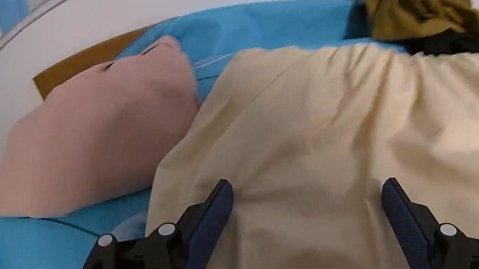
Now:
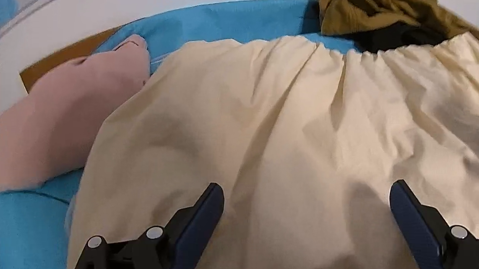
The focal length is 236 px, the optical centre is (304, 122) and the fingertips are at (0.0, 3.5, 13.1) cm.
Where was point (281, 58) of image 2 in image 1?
[361, 69]
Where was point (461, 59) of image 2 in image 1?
out of view
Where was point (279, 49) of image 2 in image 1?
[357, 57]
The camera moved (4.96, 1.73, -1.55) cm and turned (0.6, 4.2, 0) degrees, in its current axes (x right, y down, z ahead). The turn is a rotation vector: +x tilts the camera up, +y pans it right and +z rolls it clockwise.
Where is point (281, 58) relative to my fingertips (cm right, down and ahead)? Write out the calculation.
In image 1: (361, 69)
Lens distortion: small
Corrected for the turn = (361, 69) rotated by (-0.6, -4.2, 0) degrees = (343, 72)
Disparity in x = 343 - 281 = 62 px
Pixels from centre = 343 - 304 = 39 px
Depth = (focal length * move right - pixels from centre * move ahead) / disparity = (236 * 4.96 - 39 * (-1.55)) / 62 = (1170.56 - (-60.45)) / 62 = 1231.01 / 62 = 19.9 cm
Right of the camera = (x - centre x) * depth / focal length = (281 - 304) * 19.9 / 236 = -1.9 cm
Down from the camera = (y - centre y) * depth / focal length = (58 - 122) * 19.9 / 236 = -5.4 cm
Offset = (right, down, depth) - fingertips = (-1.9, -5.4, 19.9) - (0.0, 3.5, 13.1) = (-1.9, -8.9, 6.8) cm
Is that point where the fingertips would close? no
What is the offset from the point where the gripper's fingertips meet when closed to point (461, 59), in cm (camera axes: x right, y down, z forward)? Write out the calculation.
In image 1: out of view, so can't triangulate
Estimated depth: about 24.4 cm
Right of the camera: about 20.0 cm
Down from the camera: about -7.9 cm
Offset = (right, down, depth) - fingertips = (20.0, -7.9, 24.4) - (0.0, 3.5, 13.1) = (20.0, -11.4, 11.3) cm
Is that point where the fingertips would close? no
